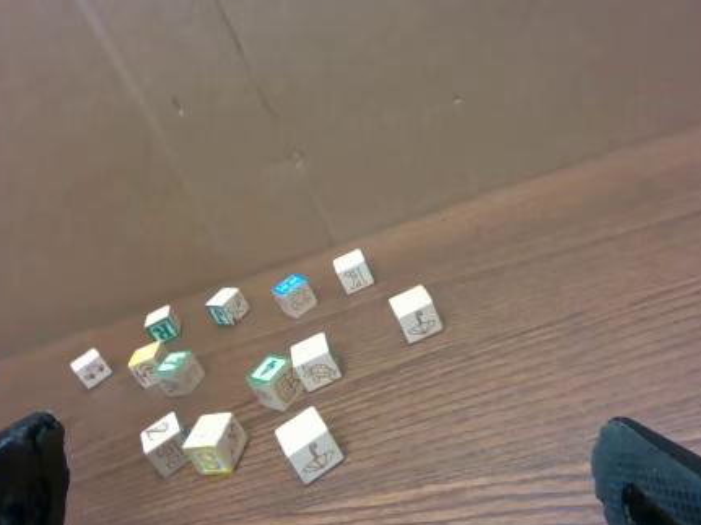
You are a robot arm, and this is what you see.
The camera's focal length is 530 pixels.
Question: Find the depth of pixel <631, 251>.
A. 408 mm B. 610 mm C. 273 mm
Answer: A.

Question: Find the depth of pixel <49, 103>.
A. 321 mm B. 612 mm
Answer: B.

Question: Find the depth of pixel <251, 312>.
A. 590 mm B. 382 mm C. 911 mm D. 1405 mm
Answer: A.

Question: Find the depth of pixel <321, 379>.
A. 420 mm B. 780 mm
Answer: A.

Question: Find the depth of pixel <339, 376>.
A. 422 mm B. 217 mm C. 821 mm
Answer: A.

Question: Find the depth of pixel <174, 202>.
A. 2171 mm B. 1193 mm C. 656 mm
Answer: C.

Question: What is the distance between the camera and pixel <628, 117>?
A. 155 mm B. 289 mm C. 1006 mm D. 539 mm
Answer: D.

